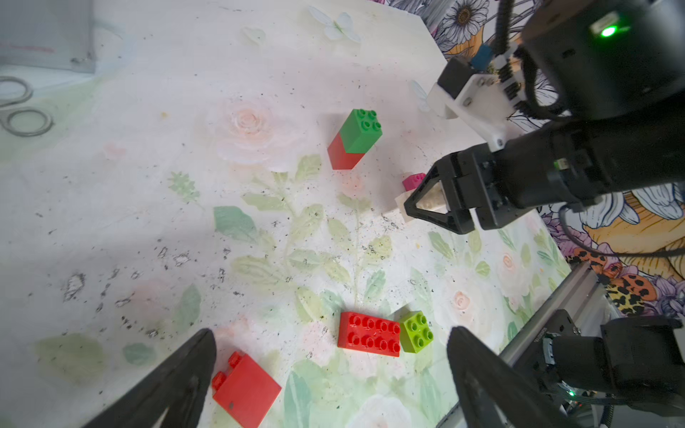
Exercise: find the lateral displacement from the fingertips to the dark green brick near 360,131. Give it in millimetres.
29 millimetres to the right
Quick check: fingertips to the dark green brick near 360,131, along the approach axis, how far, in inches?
8.6 inches
